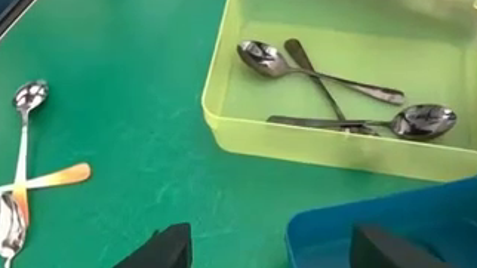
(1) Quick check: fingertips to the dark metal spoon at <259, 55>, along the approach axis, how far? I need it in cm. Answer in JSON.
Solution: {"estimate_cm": 39.3}
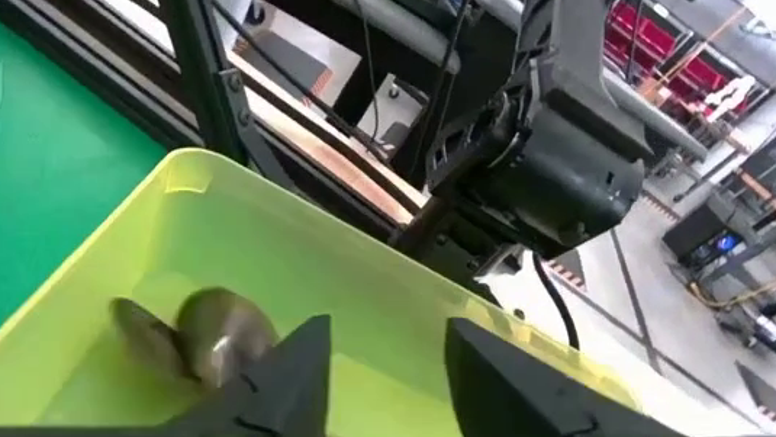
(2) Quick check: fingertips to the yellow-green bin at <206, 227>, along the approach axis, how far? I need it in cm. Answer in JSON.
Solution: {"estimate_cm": 11.3}
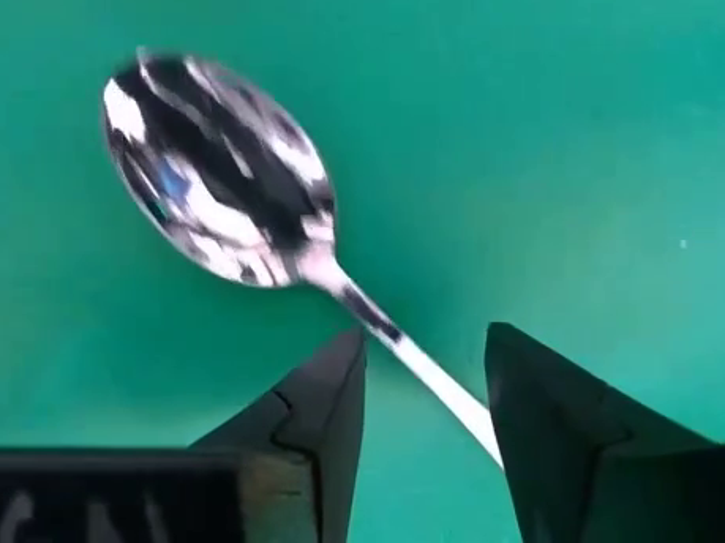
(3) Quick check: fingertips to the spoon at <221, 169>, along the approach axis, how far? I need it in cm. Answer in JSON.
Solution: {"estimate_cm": 0.7}
